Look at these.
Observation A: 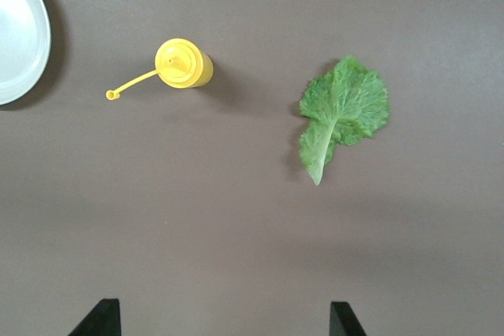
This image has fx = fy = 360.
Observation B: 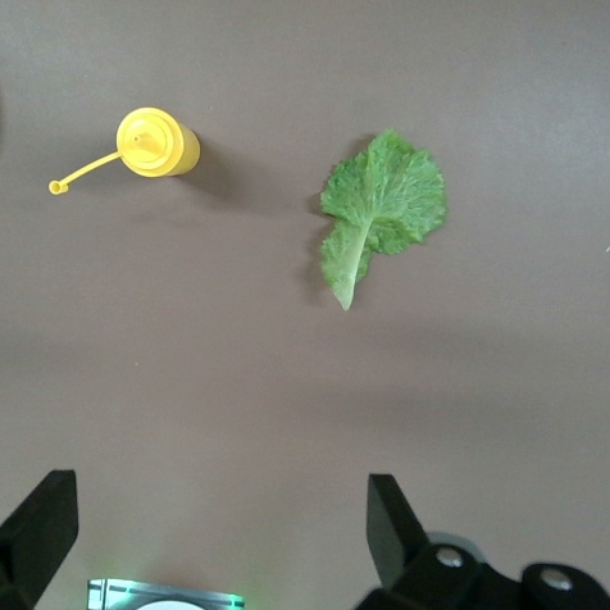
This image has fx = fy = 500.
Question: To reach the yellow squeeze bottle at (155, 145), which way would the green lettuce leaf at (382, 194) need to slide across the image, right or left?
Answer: left

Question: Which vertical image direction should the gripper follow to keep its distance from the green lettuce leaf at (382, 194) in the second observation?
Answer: down

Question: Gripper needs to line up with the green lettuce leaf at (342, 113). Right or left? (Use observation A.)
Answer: right

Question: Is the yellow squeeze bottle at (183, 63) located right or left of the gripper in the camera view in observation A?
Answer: left

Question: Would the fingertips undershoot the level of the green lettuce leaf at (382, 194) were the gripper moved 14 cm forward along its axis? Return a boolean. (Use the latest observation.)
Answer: true

